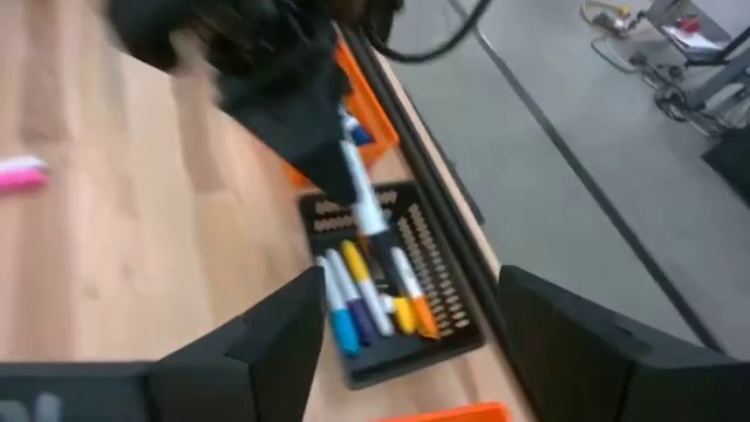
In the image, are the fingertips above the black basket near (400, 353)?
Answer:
Yes.
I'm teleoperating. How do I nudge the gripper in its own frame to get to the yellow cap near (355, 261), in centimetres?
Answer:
Left: 3.0 centimetres, down: 10.5 centimetres, forward: 20.8 centimetres.
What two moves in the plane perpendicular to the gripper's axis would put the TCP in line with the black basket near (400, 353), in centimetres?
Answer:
Right: 0.9 centimetres, down: 16.5 centimetres.
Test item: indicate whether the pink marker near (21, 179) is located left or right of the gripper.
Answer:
Left.
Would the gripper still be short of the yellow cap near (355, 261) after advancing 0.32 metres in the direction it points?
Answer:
No.
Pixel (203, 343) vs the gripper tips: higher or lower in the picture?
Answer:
Lower.
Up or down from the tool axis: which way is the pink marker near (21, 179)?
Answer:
Down.
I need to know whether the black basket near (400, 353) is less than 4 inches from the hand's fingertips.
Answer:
No.
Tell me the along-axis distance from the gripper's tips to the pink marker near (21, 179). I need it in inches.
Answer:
Approximately 8.2 inches.
